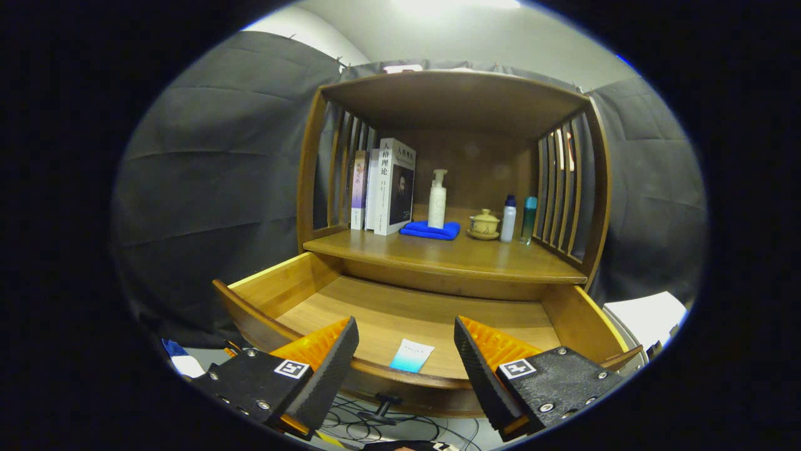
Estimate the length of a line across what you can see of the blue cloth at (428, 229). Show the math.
Real size ~ 14.4 cm
Edge pixels: (402, 229), (459, 231)
Size in pixels = sqrt((459 - 402)**2 + (231 - 229)**2) = 57 px
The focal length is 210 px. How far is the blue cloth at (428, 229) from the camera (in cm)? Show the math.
Distance = focal length * real size / size in pixels = 210 * 14.4 / 57 = 53.1 cm
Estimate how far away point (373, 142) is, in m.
0.603
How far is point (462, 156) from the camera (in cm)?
59.3
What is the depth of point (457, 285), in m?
0.415
